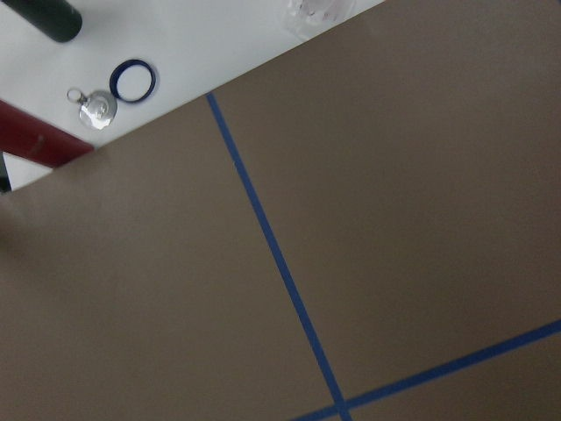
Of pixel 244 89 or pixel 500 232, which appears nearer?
pixel 500 232

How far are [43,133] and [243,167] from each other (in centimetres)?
24.0

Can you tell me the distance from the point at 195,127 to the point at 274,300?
23.3cm

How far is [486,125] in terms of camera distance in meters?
0.436

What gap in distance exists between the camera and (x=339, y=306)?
42.8cm

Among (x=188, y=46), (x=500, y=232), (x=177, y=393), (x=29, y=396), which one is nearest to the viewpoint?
(x=500, y=232)

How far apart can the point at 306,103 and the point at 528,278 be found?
11.83 inches

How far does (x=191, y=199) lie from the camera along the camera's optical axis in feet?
1.605

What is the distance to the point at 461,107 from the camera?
44.8cm

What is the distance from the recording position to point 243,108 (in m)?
0.499

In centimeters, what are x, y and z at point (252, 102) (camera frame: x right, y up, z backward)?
(-3.4, 13.5, -49.8)

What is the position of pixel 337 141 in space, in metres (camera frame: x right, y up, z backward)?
(0.065, 0.081, -0.467)

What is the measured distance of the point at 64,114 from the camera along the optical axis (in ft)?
1.946

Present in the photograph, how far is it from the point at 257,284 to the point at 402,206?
17.9 centimetres

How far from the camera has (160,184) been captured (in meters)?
0.502

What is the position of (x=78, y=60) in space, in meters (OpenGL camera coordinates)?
(-0.304, 0.228, -0.611)

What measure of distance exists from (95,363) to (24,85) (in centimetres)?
43.6

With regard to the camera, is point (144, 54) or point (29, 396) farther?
point (144, 54)

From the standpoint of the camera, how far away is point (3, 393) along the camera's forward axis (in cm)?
49.1

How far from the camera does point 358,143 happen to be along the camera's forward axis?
461 millimetres

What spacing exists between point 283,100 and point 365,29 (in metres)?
0.130

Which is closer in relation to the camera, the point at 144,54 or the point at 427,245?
the point at 427,245

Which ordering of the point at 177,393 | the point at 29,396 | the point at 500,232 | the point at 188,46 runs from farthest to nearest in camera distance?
1. the point at 188,46
2. the point at 29,396
3. the point at 177,393
4. the point at 500,232
